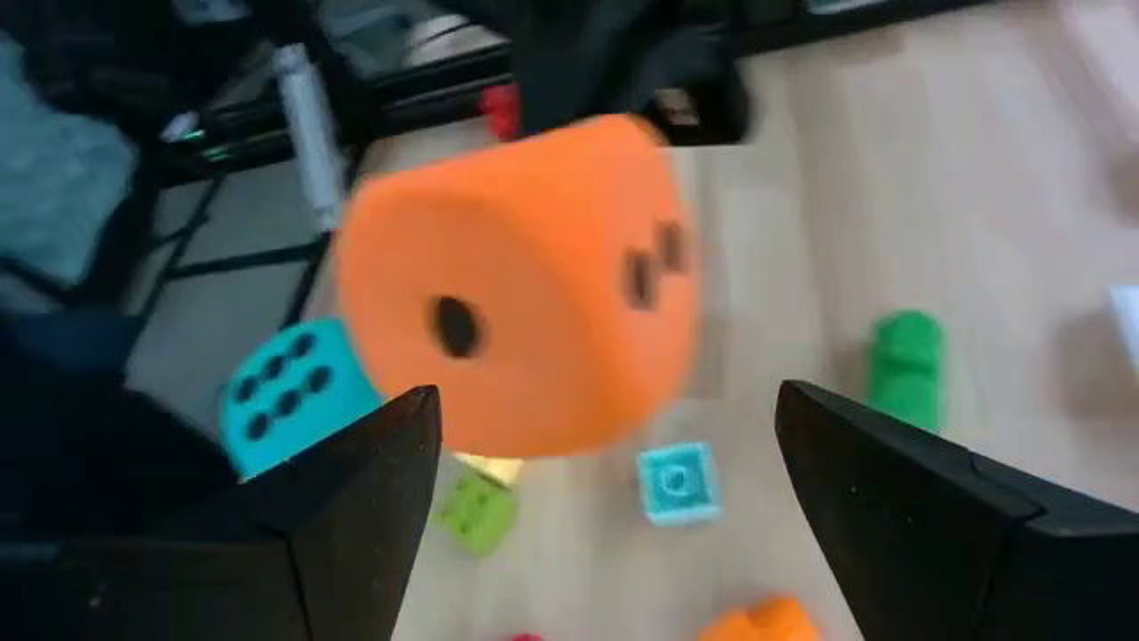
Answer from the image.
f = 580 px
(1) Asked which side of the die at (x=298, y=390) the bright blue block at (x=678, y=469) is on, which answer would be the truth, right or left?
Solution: right
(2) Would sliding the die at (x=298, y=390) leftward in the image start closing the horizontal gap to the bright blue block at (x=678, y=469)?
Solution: no
